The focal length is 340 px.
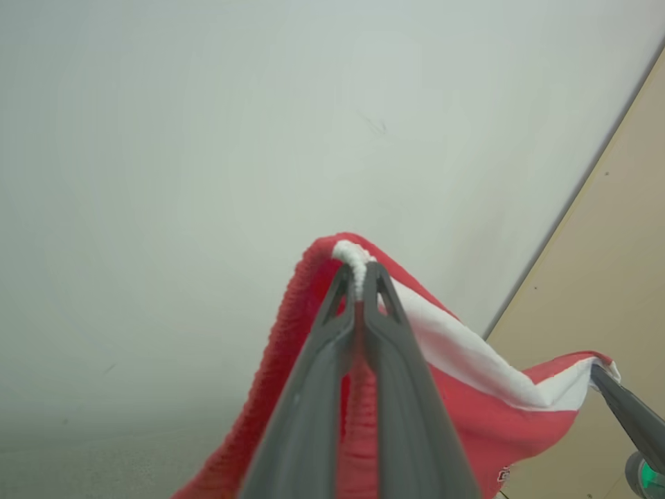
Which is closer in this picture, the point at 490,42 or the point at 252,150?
the point at 252,150

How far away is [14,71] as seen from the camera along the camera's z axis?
0.340 metres

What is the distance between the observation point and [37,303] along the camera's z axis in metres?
0.417

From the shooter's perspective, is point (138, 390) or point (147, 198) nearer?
point (147, 198)

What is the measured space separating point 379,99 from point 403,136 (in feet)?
0.303

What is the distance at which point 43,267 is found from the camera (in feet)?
1.345

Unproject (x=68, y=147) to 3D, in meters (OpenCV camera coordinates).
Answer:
(-0.294, -0.113, 0.388)

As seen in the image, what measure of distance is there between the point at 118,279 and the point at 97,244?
0.055 meters

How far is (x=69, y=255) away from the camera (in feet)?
1.386

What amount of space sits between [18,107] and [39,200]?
98mm

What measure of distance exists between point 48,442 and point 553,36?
112.8 centimetres

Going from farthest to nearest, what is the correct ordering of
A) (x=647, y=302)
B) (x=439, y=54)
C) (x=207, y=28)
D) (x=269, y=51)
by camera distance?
(x=647, y=302) > (x=439, y=54) > (x=269, y=51) > (x=207, y=28)

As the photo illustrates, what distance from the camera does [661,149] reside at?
2.357 feet

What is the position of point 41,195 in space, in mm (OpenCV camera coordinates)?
(-325, -60, 387)

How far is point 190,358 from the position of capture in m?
0.575

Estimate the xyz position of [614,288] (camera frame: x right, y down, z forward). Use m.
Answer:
(0.668, 0.092, 0.734)

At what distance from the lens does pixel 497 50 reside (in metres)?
0.683

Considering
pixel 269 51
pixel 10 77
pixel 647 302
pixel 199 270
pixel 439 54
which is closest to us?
pixel 10 77

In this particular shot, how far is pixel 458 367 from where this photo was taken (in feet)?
0.486

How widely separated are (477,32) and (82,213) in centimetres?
72.1

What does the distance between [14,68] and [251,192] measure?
0.288 m

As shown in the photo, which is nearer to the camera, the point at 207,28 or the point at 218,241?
the point at 207,28

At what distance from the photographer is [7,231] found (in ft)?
1.243
